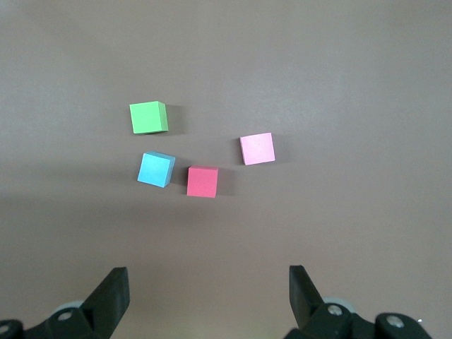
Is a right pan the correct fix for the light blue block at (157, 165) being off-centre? No
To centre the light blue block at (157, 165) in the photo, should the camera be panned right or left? Left
